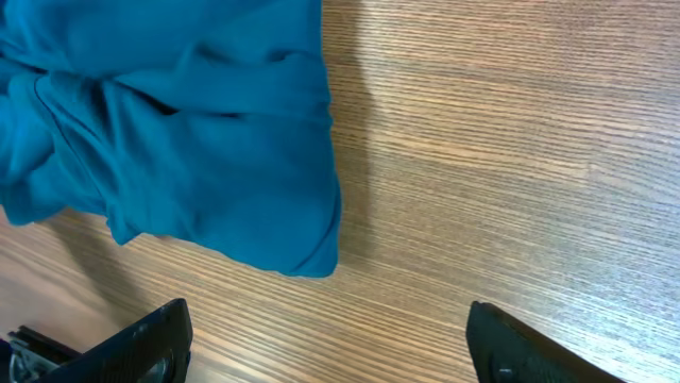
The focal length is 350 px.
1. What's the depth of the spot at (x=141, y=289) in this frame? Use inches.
about 14.8 inches
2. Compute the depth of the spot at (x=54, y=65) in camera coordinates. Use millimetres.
about 297 millimetres
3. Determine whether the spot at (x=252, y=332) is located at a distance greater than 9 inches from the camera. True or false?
true
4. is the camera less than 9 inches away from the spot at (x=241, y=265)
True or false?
false
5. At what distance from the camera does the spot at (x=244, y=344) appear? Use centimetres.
about 33.9 centimetres
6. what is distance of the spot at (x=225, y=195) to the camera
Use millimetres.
about 245 millimetres
